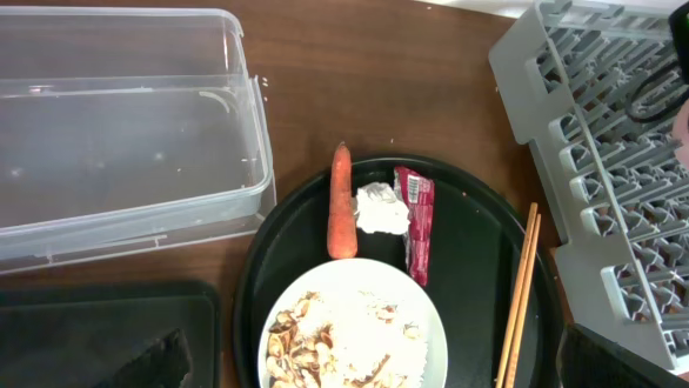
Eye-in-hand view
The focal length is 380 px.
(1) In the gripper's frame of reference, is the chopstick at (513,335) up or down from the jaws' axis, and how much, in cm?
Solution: 23.8 centimetres down
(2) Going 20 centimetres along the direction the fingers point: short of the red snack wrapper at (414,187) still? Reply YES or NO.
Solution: YES
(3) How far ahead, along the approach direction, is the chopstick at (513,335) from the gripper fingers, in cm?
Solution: 25.1 centimetres
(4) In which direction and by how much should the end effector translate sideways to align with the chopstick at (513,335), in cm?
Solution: 15.2 centimetres to the right
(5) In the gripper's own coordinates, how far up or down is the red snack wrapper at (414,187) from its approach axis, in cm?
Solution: 10.0 centimetres down
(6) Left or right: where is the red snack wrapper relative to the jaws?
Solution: Right
